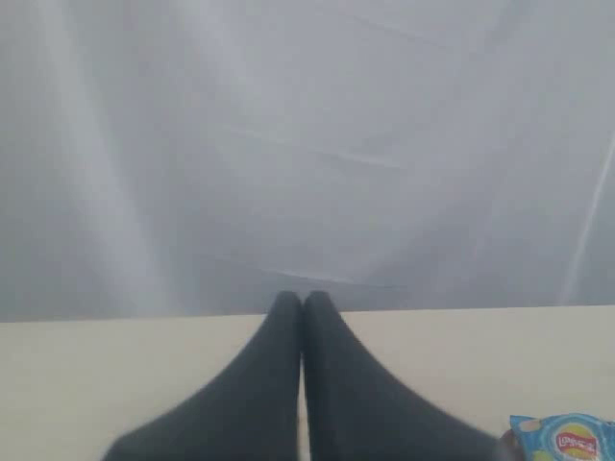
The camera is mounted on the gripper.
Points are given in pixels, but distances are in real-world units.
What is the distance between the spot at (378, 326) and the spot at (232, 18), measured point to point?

About 519 mm

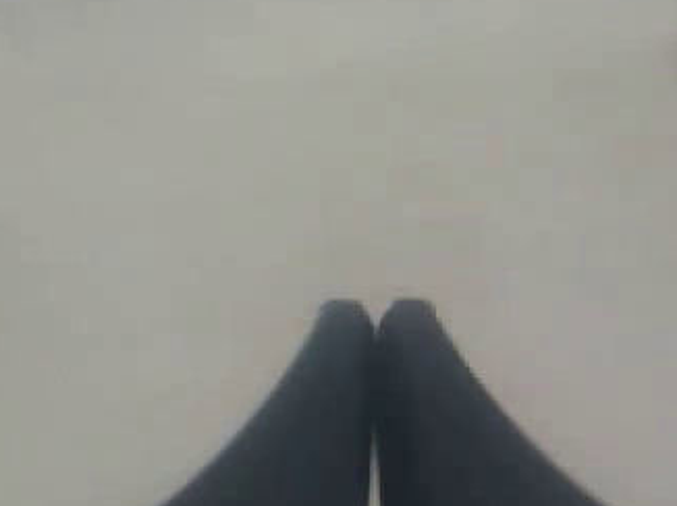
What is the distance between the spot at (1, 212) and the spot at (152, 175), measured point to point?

About 71 mm

